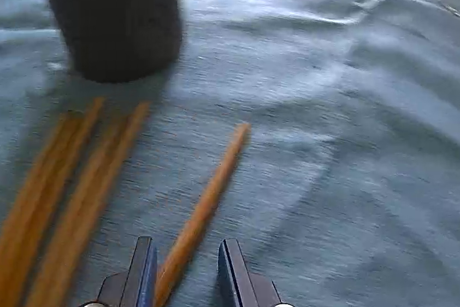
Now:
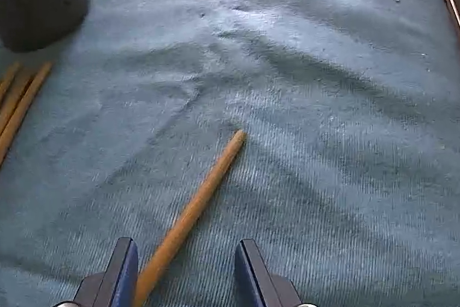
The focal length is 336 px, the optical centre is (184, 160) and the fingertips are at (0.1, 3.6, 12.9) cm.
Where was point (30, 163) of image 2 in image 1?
[142, 229]
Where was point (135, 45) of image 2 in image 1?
[250, 94]
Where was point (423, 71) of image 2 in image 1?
out of view
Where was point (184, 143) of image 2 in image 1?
[326, 215]
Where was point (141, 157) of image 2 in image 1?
[282, 229]
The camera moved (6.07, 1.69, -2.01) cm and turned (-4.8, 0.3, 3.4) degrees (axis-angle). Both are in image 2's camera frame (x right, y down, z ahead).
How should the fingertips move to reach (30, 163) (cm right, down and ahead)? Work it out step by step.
Same point in image 1: (142, 229)
Lens distortion: too large to triangulate
Depth by eye ≈ 16.1 cm
Right of the camera ≈ -7.9 cm
Down from the camera ≈ 0.1 cm
From the fingertips = (right, down, depth) − fingertips = (-7.9, 0.1, 16.1) − (0.1, 3.6, 12.9) = (-8.0, -3.5, 3.2) cm
Between the fingers? no
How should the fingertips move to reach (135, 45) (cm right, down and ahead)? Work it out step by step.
Same point in image 1: (250, 94)
Lens distortion: small
With the camera's turn undone = (250, 94) rotated by (4.8, -0.3, -3.4) degrees = (245, 60)
Disparity in x = 245 − 135 = 110 px
Pixels from centre = 245 − 184 = 61 px
Depth = (focal length × move right − pixels from centre × move ahead) / disparity = (336 × 6.07 − 61 × (-2.01)) / 110 = (2039.52 − (-122.61)) / 110 = 2162.13 / 110 = 19.7 cm
Right of the camera ≈ -3.0 cm
Down from the camera ≈ -7.0 cm
From the fingertips = (right, down, depth) − fingertips = (-3.0, -7.0, 19.7) − (0.1, 3.6, 12.9) = (-3.1, -10.6, 6.8) cm
Between the fingers? no
